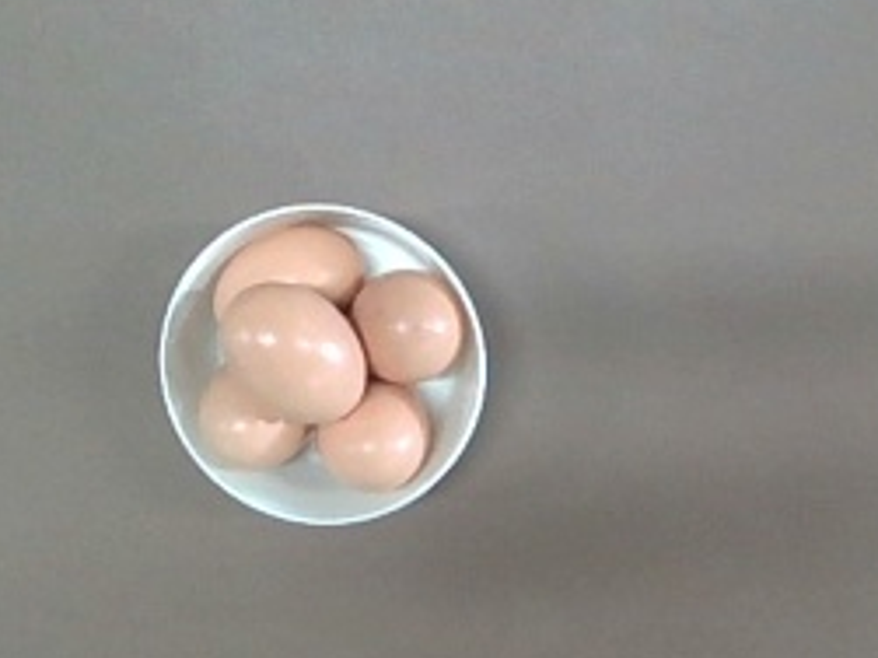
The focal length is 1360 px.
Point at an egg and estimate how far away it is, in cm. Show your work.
Pixel: (288, 341)
Edges: (238, 296), (350, 407)
Size in the image = √((350 - 238)² + (407 - 296)²) = 158 px
Real size ≈ 5.6 cm
Depth = focal length × real size / size in the image = 1360 × 5.6 / 158 = 48.2 cm
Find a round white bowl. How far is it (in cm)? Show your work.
Pixel: (295, 491)
Edges: (159, 364), (484, 364)
Size in the image = 484 - 159 = 325 px
Real size ≈ 12.1 cm
Depth = focal length × real size / size in the image = 1360 × 12.1 / 325 = 50.6 cm
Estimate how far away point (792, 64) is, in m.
0.516
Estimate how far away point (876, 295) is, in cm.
53.1
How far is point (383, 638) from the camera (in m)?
0.558
